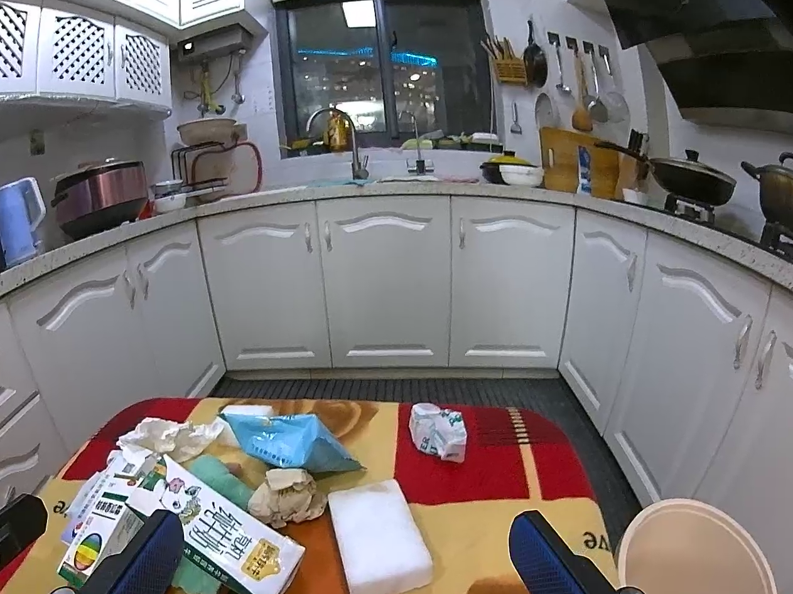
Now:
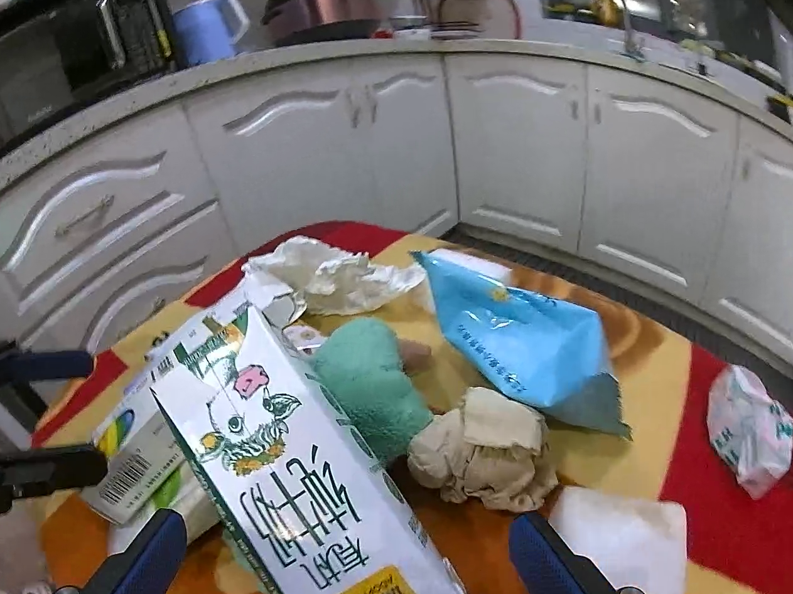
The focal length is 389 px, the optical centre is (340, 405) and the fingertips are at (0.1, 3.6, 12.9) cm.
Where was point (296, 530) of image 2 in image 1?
[218, 538]
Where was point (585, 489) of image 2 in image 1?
[339, 491]
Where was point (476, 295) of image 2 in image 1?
[255, 427]
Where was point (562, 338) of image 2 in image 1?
[302, 432]
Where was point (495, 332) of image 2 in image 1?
[270, 441]
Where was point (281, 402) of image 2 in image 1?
[192, 489]
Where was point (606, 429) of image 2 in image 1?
[347, 468]
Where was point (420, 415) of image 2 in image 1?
[247, 491]
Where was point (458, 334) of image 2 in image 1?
[252, 449]
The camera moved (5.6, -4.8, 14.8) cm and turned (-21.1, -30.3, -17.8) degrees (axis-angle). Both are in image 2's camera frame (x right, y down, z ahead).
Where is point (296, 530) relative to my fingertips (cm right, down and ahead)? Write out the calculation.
Match in image 1: (218, 538)
Lens distortion: too large to triangulate
Depth by eye ~ 10.5 cm
Right of the camera = (x - centre x) * depth / focal length = (296 - 340) * 10.5 / 389 = -1.2 cm
Down from the camera = (y - centre y) * depth / focal length = (530 - 405) * 10.5 / 389 = 3.4 cm
Offset = (right, down, depth) - fingertips = (-1.2, 3.4, 10.5) - (0.1, 3.6, 12.9) = (-1.3, -0.2, -2.4) cm
Would the fingertips close on that exact spot? yes
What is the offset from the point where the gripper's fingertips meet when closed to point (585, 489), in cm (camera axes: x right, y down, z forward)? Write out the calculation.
Match in image 1: (339, 491)
Lens distortion: too large to triangulate
Depth by eye ~ 11.7 cm
Right of the camera ~ 8.8 cm
Down from the camera ~ 3.0 cm
Offset = (right, down, depth) - fingertips = (8.8, 3.0, 11.7) - (0.1, 3.6, 12.9) = (8.7, -0.6, -1.2) cm
Would the fingertips close on that exact spot? no
